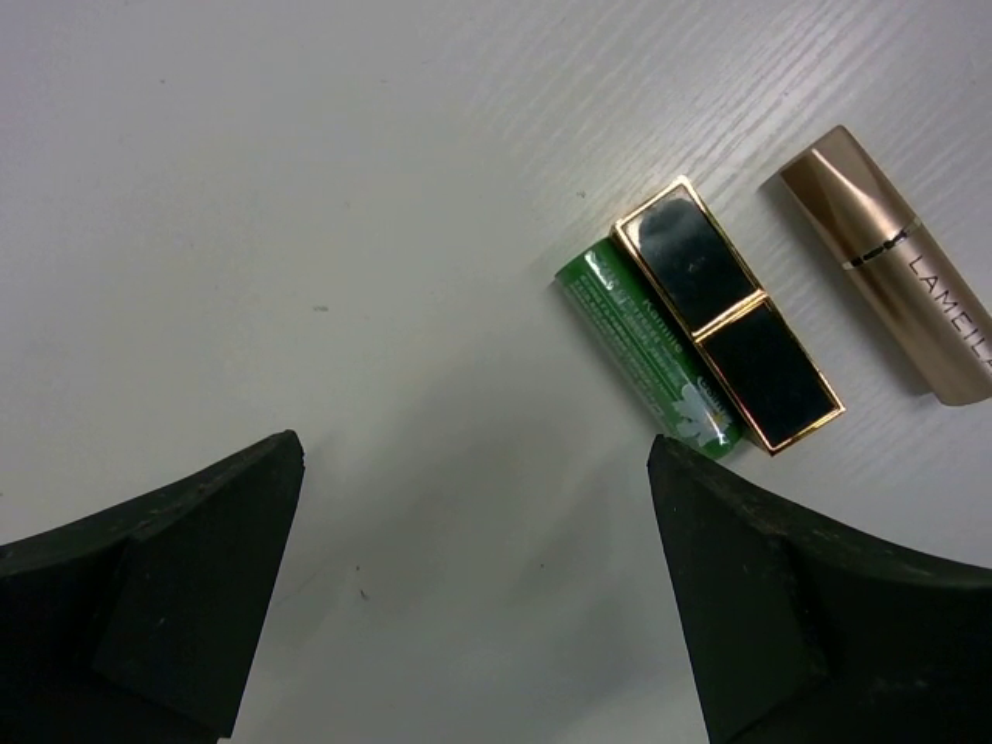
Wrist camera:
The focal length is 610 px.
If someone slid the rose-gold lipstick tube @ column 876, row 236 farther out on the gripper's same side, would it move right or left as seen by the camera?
right
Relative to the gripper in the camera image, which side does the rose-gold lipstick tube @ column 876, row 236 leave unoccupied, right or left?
left
